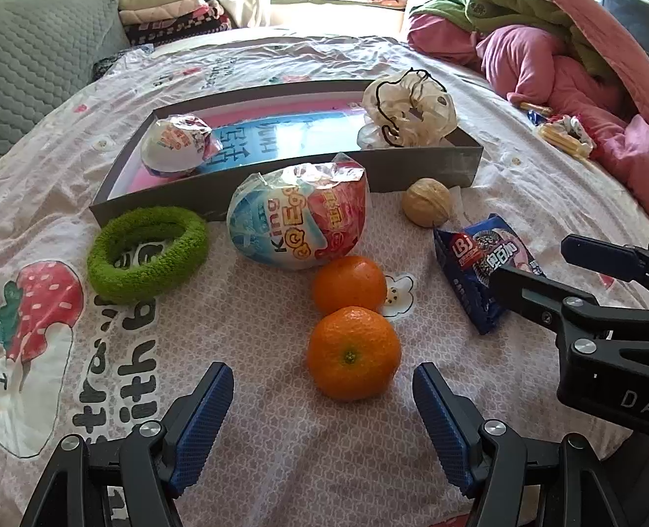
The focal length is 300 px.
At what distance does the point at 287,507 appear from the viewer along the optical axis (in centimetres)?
9.0

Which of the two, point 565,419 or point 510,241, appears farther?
point 510,241

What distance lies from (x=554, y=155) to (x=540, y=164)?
0.133 ft

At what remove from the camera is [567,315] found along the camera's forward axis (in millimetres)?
80

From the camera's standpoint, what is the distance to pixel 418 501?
92 millimetres

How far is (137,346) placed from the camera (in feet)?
0.438

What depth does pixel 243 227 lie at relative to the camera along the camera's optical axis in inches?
5.69

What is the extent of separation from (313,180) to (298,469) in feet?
0.424

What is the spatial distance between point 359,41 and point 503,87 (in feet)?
1.505

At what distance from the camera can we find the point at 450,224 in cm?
19.8

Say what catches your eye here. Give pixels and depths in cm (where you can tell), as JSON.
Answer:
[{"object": "bed", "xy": [282, 466], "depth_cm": 10.1}, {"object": "smaller wrapped egg", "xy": [179, 144], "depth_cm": 19.7}, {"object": "big wrapped egg", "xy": [299, 217], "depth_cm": 13.9}, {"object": "blue biscuit packet", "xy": [483, 269]}, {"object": "grey tray", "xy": [429, 166], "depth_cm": 21.3}, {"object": "cream scrunchie", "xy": [410, 107], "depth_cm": 24.1}]

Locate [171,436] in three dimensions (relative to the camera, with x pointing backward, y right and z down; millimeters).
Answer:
(-66, -43, 47)

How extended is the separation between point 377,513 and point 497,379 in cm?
8.6

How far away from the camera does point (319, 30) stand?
112.4 centimetres

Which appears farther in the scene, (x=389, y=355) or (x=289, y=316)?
(x=289, y=316)

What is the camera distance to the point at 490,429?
0.067 metres

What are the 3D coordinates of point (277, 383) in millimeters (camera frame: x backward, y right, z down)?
(-126, -21, 53)

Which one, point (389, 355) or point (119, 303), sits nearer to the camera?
point (389, 355)
